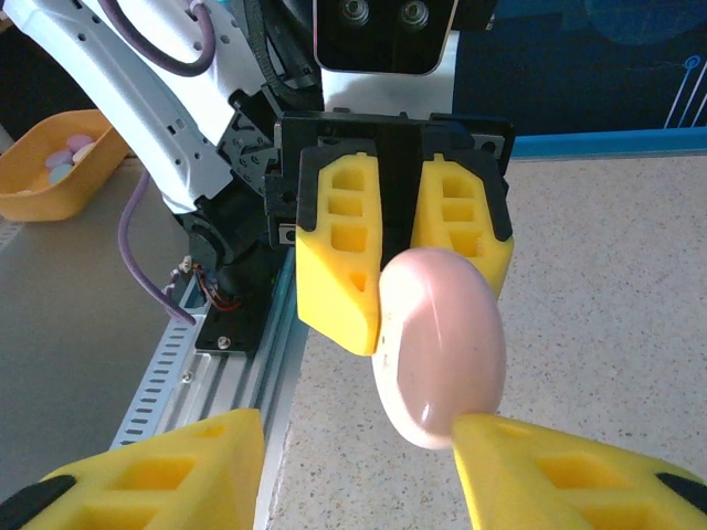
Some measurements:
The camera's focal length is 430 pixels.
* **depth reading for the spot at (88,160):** 0.688 m
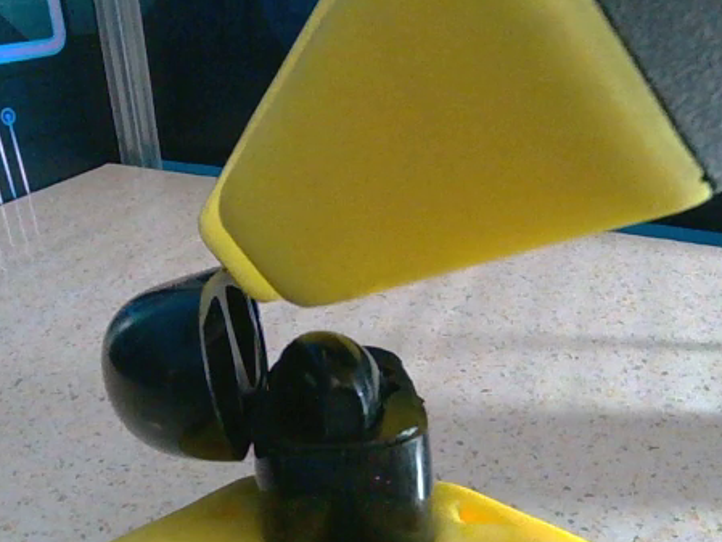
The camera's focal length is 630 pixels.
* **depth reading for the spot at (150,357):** 0.070 m
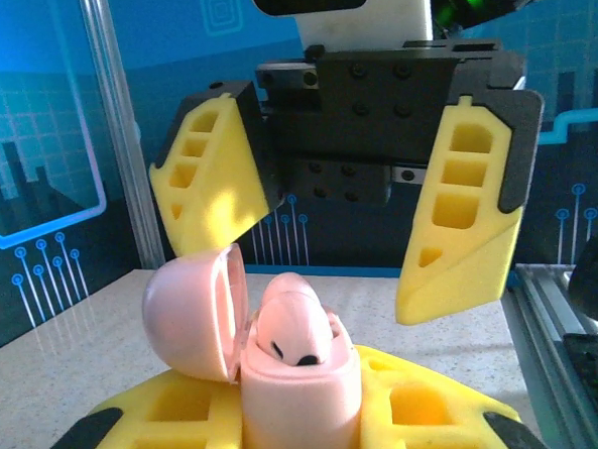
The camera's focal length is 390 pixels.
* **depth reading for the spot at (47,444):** 0.386 m
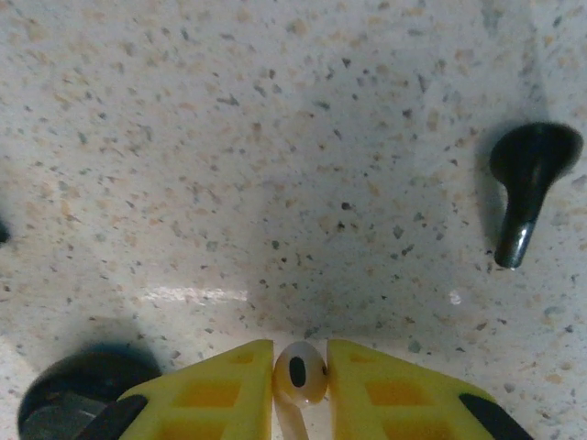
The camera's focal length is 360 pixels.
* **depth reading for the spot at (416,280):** 0.092 m
